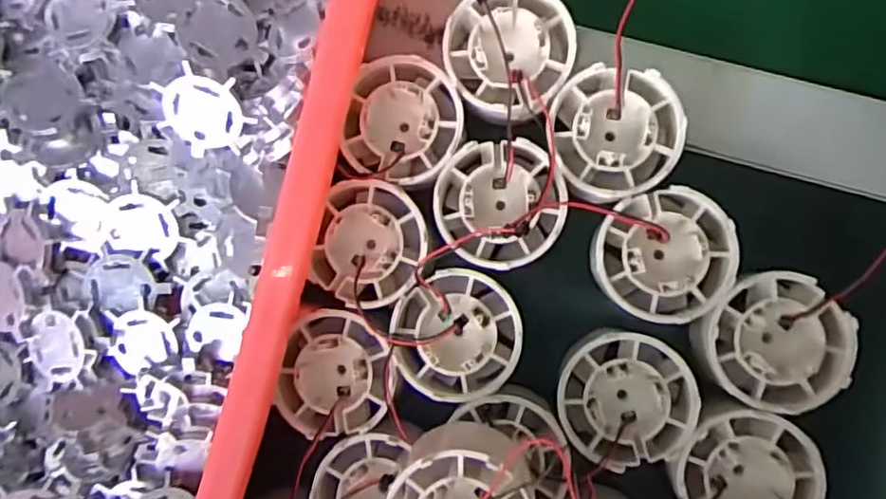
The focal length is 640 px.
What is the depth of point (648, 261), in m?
0.244
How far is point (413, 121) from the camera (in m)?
0.257
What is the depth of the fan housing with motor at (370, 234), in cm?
26.8
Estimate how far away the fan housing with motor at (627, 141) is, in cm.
25.6
